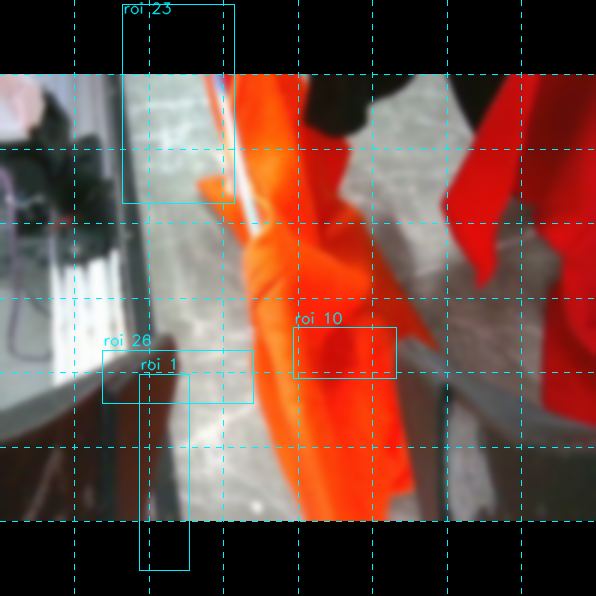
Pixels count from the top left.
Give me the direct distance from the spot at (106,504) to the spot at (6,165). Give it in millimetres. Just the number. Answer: 519
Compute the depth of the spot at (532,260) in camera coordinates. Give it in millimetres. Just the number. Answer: 482
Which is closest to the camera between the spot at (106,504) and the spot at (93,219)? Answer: spot at (106,504)
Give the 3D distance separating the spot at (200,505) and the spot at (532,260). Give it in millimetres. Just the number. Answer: 405
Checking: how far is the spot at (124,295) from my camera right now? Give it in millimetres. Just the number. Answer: 570
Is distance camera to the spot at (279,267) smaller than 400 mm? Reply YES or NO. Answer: YES
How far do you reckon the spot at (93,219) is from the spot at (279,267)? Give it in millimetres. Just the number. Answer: 525
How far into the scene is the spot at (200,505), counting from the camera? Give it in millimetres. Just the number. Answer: 455
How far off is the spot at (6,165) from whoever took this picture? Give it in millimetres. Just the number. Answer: 502
